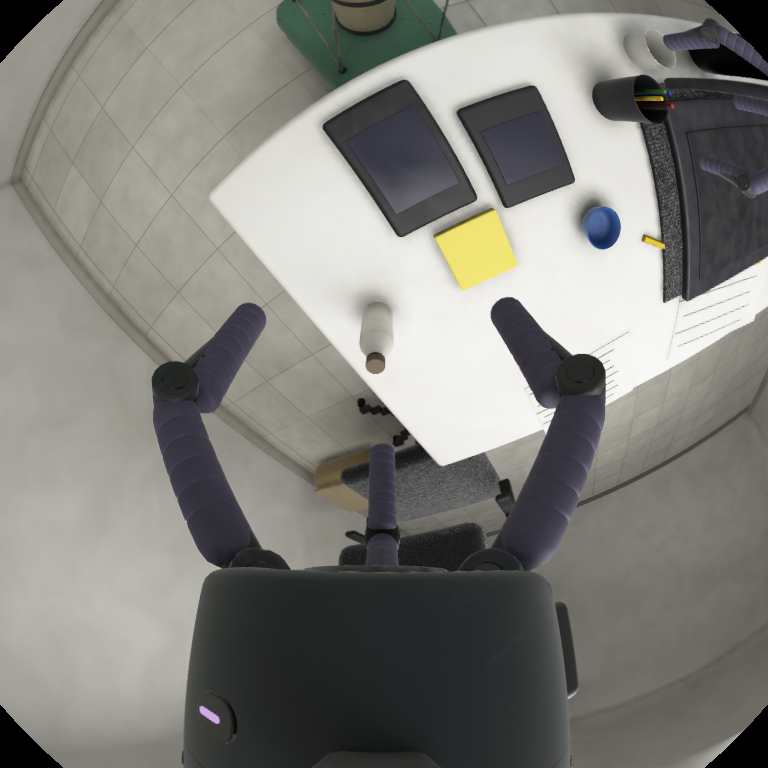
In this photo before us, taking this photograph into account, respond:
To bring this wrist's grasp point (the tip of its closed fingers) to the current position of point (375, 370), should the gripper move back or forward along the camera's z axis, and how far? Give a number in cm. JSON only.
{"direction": "forward", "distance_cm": 26.6}

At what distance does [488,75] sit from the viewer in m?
0.23

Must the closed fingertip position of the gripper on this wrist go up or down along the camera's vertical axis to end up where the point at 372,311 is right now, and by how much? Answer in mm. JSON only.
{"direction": "up", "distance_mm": 104}

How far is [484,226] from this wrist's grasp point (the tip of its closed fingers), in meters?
0.35

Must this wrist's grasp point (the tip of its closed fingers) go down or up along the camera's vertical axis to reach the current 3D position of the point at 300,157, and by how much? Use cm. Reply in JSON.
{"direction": "up", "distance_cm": 30.0}

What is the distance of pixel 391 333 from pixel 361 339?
44mm

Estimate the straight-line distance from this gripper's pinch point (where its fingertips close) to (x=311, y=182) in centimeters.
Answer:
36.0

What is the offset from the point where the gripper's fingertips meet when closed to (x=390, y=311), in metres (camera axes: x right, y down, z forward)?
(0.012, -0.109, 0.343)

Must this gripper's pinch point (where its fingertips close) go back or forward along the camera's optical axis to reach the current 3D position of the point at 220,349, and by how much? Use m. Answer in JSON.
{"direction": "back", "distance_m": 0.047}

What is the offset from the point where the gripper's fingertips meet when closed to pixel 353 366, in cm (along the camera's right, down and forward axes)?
(-5.6, -2.7, 44.3)

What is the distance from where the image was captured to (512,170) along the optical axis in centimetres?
31.1

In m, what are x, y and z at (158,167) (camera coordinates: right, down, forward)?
(-0.954, -0.916, 0.781)

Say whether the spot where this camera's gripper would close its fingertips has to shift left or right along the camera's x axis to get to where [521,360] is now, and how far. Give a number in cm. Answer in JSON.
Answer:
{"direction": "right", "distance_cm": 4.3}

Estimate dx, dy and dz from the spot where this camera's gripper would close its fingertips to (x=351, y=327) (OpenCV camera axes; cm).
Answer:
(-5.4, -9.1, 38.2)

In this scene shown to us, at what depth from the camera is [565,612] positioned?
0.06 metres

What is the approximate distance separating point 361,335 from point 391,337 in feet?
0.14

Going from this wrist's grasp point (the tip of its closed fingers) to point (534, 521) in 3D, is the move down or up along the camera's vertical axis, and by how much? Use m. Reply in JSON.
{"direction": "down", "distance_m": 0.034}

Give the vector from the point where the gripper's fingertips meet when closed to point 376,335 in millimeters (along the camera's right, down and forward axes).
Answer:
(-8, -59, 279)

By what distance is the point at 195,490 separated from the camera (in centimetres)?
5.3

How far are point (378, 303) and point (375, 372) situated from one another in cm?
13.5
